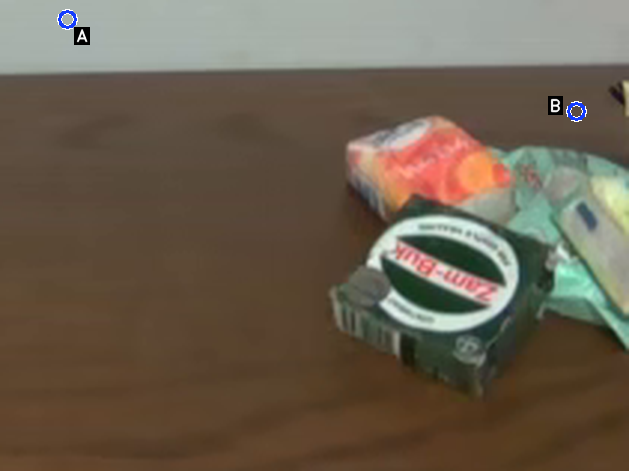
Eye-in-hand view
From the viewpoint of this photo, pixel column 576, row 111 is 0.613 m away.
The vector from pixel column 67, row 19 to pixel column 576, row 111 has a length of 0.310 m.
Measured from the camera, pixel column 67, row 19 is 0.585 m away.
